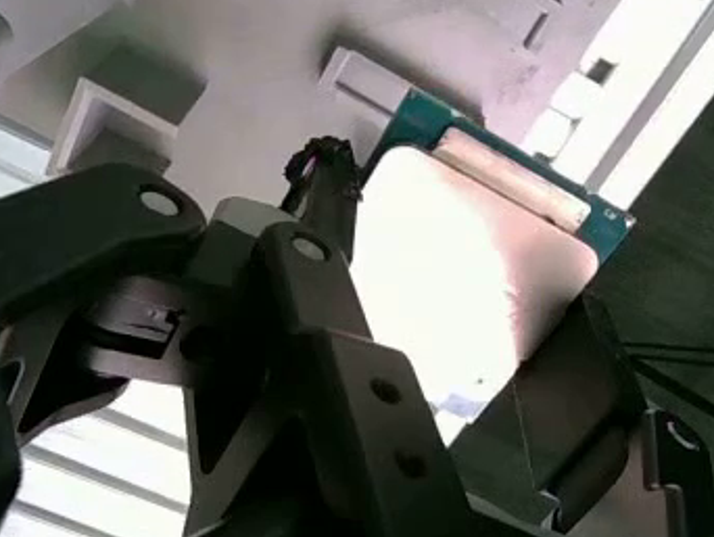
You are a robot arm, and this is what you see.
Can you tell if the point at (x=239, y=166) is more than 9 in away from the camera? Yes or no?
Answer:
Yes.
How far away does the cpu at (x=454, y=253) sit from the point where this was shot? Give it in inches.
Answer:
Roughly 6 in.
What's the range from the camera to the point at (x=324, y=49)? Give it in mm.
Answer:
Close to 290 mm.
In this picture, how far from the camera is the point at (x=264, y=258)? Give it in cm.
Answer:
That's 11 cm.
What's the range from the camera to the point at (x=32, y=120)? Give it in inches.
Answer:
12 in.
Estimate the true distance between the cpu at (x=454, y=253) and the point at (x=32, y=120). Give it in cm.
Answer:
My estimate is 23 cm.
